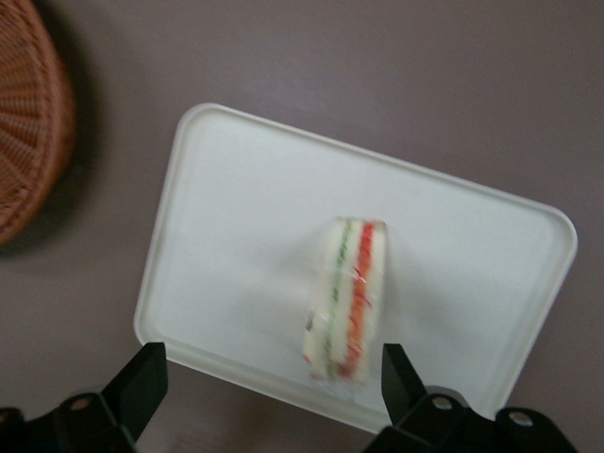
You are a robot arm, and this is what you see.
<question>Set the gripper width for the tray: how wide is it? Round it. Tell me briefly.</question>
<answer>I'd put it at 11 inches.</answer>
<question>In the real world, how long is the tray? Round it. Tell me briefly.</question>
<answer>15 inches.</answer>
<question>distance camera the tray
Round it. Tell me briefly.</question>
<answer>About 14 inches from the camera.</answer>
